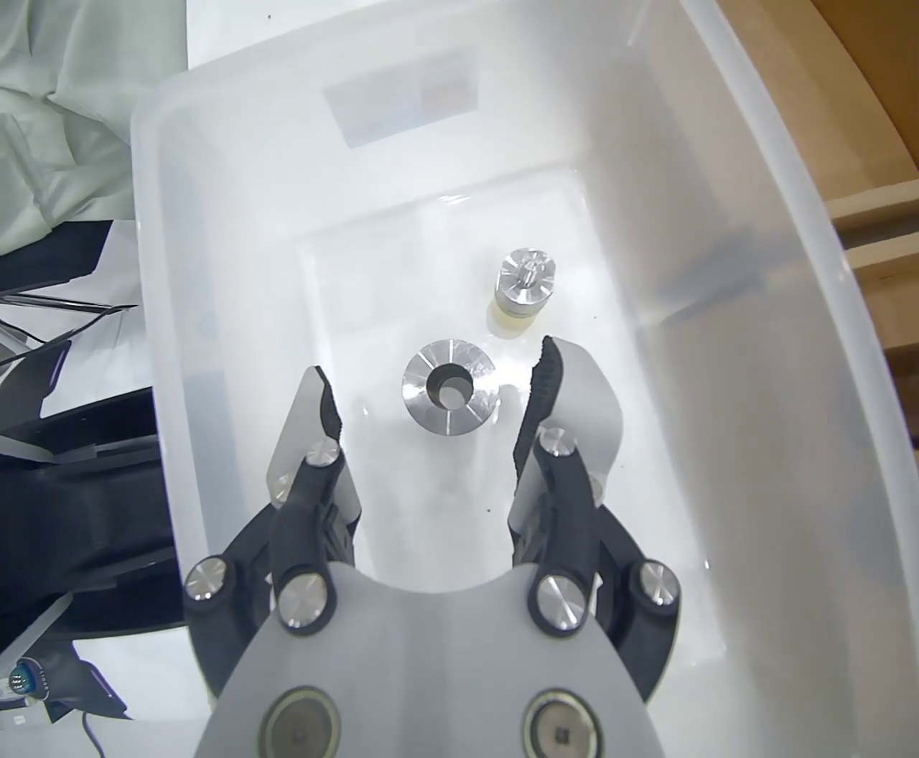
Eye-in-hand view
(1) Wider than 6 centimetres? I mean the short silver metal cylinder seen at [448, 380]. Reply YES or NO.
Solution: NO
